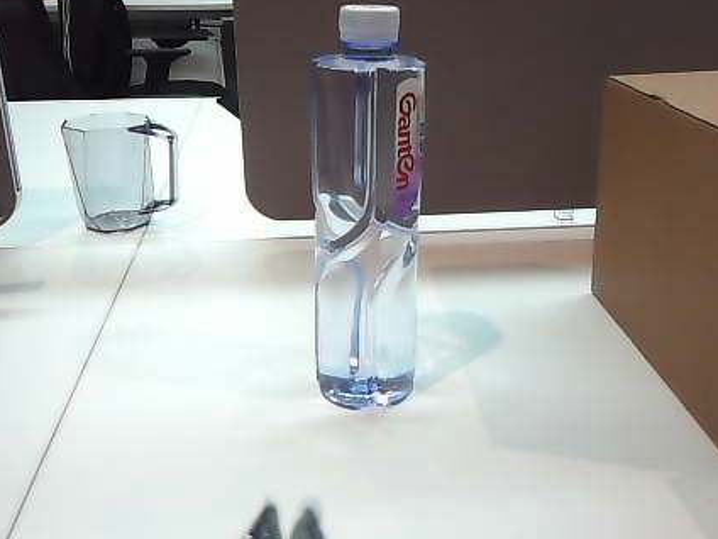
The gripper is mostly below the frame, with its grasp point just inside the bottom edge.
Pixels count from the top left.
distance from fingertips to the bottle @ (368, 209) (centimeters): 33.2
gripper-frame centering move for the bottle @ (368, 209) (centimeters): right: 1.0, then down: 11.6
